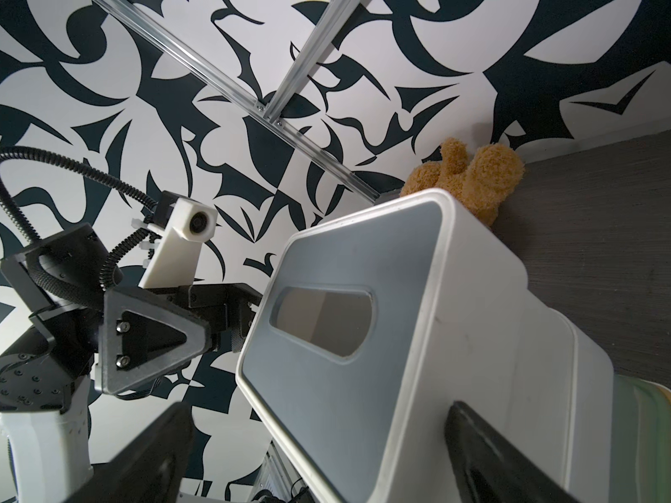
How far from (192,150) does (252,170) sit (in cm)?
15.5

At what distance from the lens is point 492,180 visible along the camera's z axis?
40.7 centimetres

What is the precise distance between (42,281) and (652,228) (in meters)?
0.643

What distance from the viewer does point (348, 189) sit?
3.049 feet

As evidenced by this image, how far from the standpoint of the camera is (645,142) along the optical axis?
407mm

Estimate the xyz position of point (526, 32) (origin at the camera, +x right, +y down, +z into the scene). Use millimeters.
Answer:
(253, -272, 391)

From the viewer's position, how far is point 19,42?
54.0 cm

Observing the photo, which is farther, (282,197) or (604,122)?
(282,197)

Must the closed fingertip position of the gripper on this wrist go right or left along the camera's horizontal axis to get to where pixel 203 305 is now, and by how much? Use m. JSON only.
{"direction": "left", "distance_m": 0.120}

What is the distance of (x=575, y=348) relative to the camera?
164mm

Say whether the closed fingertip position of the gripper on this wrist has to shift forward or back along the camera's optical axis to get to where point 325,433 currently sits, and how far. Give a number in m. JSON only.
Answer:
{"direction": "forward", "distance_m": 0.025}

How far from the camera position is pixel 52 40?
566 mm

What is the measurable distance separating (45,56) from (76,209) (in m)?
0.299

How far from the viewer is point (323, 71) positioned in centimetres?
57.8

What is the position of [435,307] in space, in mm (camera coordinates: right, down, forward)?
(35, 18, 102)

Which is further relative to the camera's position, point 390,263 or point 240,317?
point 240,317

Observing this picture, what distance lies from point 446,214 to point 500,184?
0.354 meters

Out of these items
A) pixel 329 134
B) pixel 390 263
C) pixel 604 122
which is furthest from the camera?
pixel 329 134

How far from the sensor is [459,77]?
48.4cm

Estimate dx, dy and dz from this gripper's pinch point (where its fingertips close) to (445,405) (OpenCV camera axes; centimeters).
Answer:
(4.3, -0.1, 0.6)

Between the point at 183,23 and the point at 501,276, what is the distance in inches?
30.73

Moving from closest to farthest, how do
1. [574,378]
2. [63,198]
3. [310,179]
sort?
[574,378], [63,198], [310,179]

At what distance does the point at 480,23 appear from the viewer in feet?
1.315

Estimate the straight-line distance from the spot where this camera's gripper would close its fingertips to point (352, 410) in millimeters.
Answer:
22

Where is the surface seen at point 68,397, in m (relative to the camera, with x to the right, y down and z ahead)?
(-0.254, 0.130, 0.255)

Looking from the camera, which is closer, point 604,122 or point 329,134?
point 604,122

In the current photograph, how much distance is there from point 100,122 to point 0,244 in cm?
30.2
